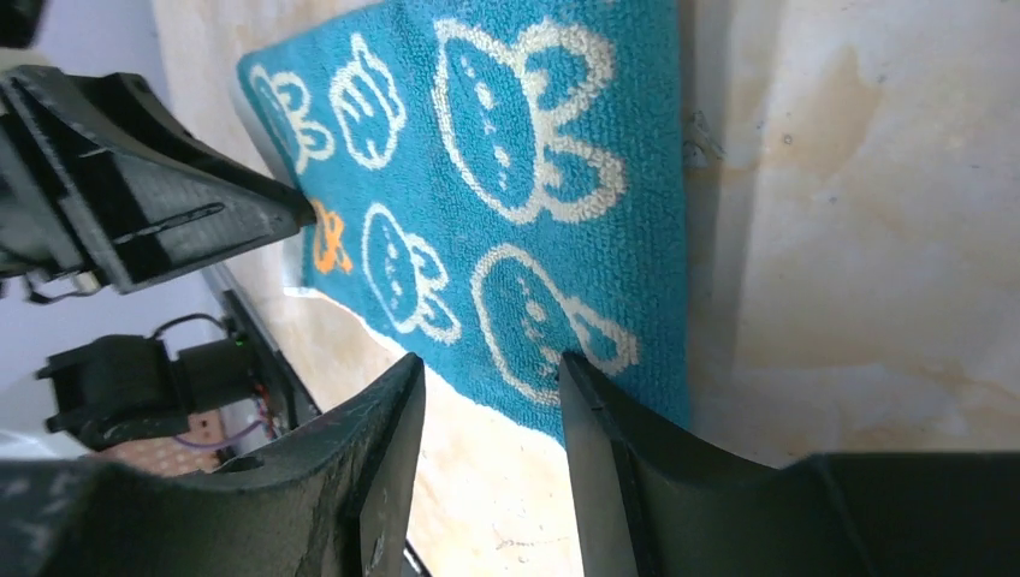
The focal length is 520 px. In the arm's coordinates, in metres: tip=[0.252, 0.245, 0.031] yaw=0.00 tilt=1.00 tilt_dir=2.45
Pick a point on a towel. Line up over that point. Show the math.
Towel: pixel (469, 119)
Where the gripper would land: (525, 353)
Gap right in the picture ≈ -0.015 m
Gap up in the picture ≈ 0.066 m
Picture right, in the arm's axes = (cos(yaw), sin(yaw)) = (cos(0.00), sin(0.00)) = (1.000, 0.000)
Picture up, in the arm's axes = (-sin(yaw), cos(yaw)) = (0.000, 1.000)
Move = gap right · picture right + gap up · picture up = -0.015 · (1.000, 0.000) + 0.066 · (0.000, 1.000) = (-0.015, 0.066) m
Target = tip + move = (0.252, 0.245) + (-0.015, 0.066) = (0.237, 0.311) m
Distance to move = √((-0.015)² + 0.066²) = 0.068 m
Already lined up (within 0.02 m)? 0.068 ≥ 0.02, so no
